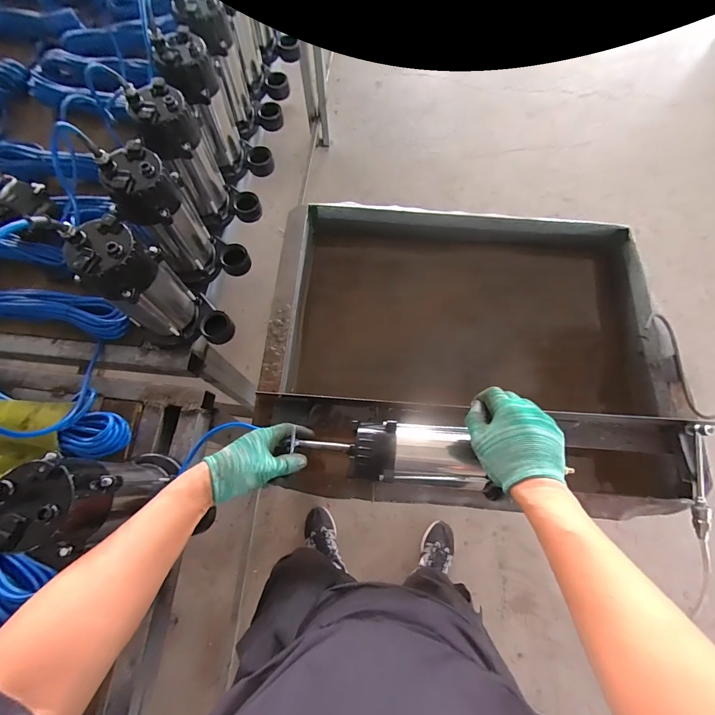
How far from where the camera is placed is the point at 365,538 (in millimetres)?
1297

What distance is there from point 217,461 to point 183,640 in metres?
1.191

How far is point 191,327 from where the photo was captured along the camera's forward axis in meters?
0.648

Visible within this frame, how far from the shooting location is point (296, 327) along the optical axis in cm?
75.8

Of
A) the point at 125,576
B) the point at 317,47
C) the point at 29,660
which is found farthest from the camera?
the point at 317,47

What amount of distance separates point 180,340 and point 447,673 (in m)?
0.614

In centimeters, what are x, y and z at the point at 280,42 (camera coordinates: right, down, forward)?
(-20.2, -82.4, 92.5)

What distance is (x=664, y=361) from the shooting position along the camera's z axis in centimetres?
65.5

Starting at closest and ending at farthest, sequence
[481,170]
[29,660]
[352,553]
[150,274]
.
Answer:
[29,660]
[150,274]
[352,553]
[481,170]

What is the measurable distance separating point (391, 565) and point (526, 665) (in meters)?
0.528

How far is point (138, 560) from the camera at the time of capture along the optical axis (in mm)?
349

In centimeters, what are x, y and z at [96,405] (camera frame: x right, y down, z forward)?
(-45.8, 8.5, 61.9)

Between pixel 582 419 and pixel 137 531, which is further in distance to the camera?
pixel 582 419

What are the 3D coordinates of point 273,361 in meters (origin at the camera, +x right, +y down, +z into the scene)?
(-0.154, 0.008, 0.645)

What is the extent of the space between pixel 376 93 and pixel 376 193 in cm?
69.4

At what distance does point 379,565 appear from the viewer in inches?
49.55

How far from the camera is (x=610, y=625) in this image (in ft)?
0.938

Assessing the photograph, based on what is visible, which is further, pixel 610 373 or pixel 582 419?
pixel 610 373

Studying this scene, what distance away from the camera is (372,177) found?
6.272 feet

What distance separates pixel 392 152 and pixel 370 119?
0.885 ft

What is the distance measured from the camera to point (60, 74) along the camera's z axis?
89.6 centimetres

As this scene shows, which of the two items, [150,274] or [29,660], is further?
[150,274]

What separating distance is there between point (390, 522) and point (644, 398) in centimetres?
92.4
